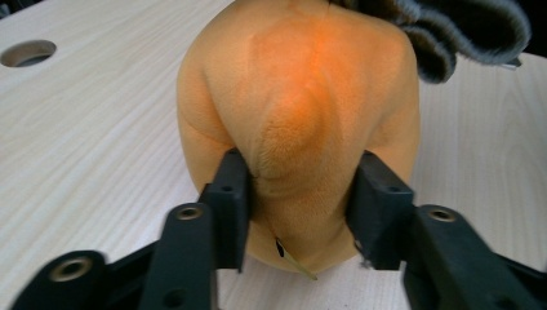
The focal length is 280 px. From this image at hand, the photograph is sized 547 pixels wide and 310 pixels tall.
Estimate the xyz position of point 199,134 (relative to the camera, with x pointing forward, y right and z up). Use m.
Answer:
(0.097, -0.026, 0.007)

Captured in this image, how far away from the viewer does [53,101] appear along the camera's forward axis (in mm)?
240

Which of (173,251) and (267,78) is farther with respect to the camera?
(267,78)

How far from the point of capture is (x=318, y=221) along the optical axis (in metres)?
0.09

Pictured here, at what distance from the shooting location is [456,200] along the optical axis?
0.645ft

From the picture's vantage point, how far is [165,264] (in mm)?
52

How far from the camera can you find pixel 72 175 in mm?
195

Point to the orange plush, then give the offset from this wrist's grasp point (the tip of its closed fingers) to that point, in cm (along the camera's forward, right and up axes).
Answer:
[297,116], offset (-3.9, -0.4, 1.2)

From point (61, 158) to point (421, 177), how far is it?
0.27m

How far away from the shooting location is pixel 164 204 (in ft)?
0.60

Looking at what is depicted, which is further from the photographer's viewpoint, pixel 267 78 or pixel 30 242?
pixel 30 242

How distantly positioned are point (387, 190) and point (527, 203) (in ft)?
0.65

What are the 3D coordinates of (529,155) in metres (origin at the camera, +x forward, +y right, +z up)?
(0.226, 0.208, 0.000)

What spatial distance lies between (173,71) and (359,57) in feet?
0.77

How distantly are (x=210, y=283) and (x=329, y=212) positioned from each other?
0.05 meters

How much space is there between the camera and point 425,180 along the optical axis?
206 mm

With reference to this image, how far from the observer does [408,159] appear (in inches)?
4.56

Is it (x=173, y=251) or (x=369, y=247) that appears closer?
(x=173, y=251)
